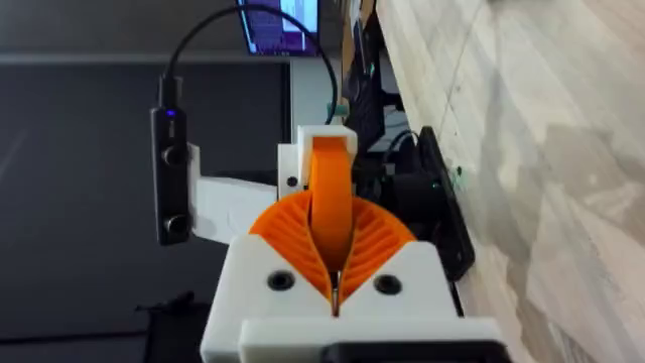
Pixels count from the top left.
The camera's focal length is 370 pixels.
How far back is the spot at [228, 211] relative to the spot at [393, 336], as seen by the camera? A rough figure will do.
0.3 meters

how far away is the spot at [46, 46] from the camera in this shot
A rough figure will do.
2.1 meters

how far is the spot at [393, 336] from the spot at [228, 211] in real life
A rough figure will do.
0.3 meters

